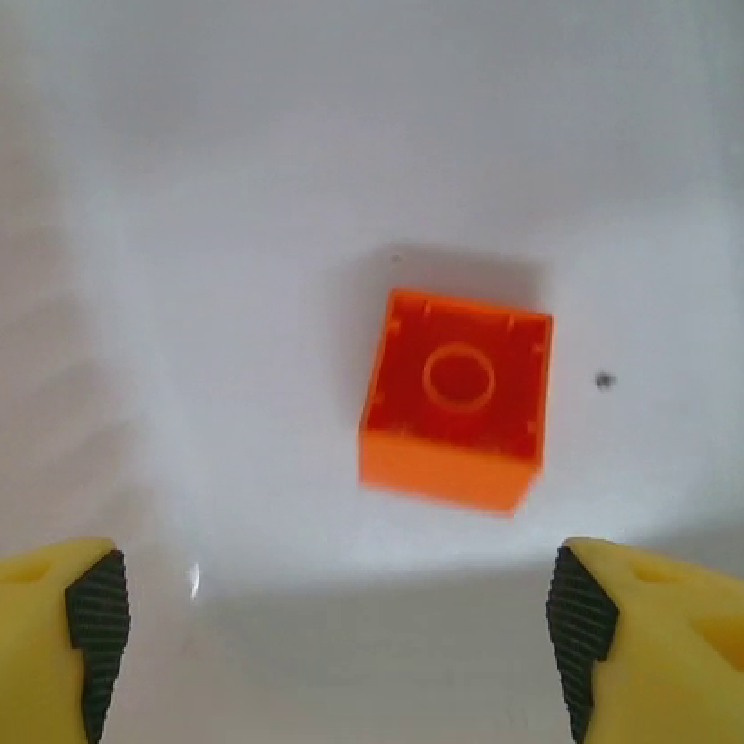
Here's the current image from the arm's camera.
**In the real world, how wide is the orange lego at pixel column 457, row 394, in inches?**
1.2 inches

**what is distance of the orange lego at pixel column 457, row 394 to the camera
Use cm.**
13.1 centimeters

